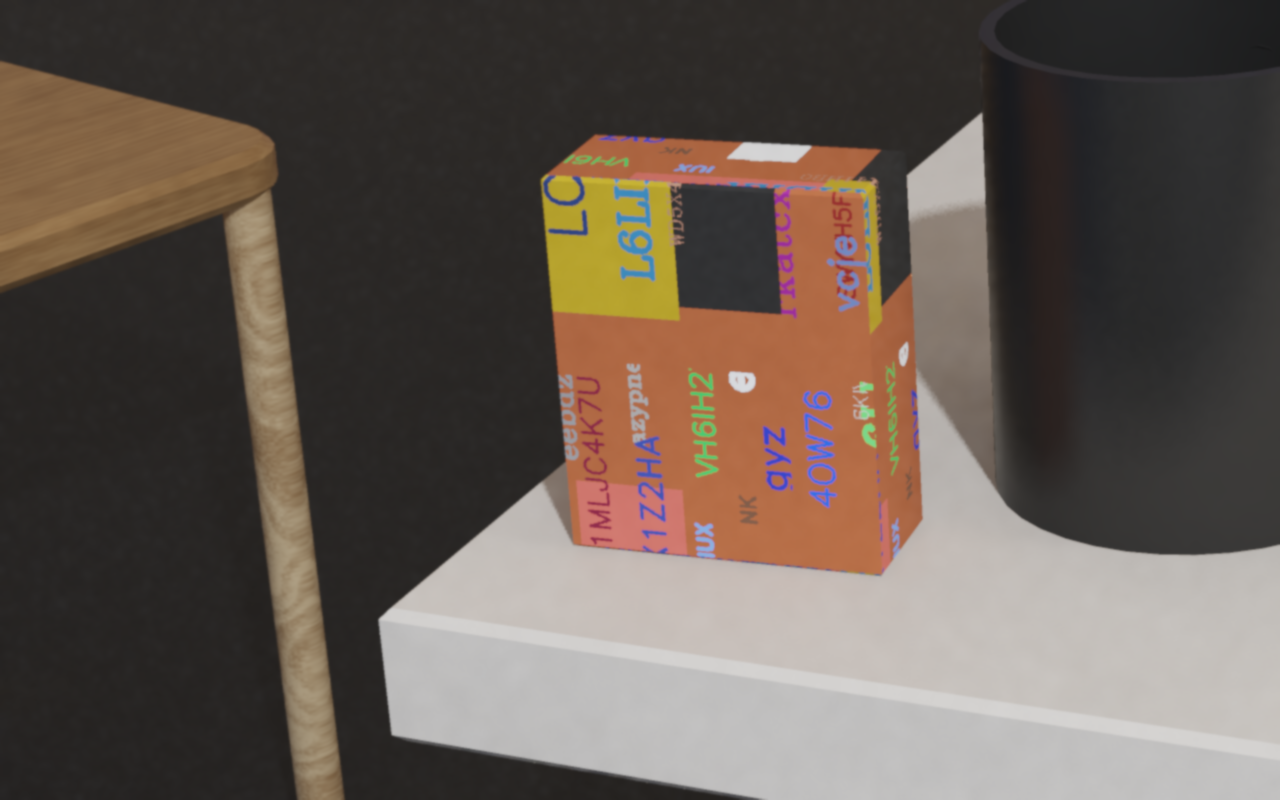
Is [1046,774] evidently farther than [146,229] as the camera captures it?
No

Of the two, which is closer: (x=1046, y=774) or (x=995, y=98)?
(x=1046, y=774)

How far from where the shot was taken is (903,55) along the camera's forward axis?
352.5cm

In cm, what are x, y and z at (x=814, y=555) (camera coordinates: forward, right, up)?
(67.4, 3.5, -3.1)

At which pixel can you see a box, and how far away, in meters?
[736, 350], 0.662 meters

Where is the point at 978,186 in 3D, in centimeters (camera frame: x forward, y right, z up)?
(88.6, 8.9, 5.6)

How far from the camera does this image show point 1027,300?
2.194 ft

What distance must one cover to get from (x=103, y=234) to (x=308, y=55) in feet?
6.319

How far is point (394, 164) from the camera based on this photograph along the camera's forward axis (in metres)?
3.309

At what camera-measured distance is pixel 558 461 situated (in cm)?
259.1

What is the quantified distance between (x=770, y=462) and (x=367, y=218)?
8.253ft

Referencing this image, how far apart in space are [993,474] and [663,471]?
7.8 cm

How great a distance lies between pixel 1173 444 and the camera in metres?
0.661

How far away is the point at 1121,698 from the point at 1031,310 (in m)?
0.090

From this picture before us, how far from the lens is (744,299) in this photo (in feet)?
2.157

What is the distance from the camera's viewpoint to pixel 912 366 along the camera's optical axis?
2.222 feet

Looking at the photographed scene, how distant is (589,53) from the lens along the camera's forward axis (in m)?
3.617

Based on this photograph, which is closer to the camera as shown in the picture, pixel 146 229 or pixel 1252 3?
pixel 1252 3
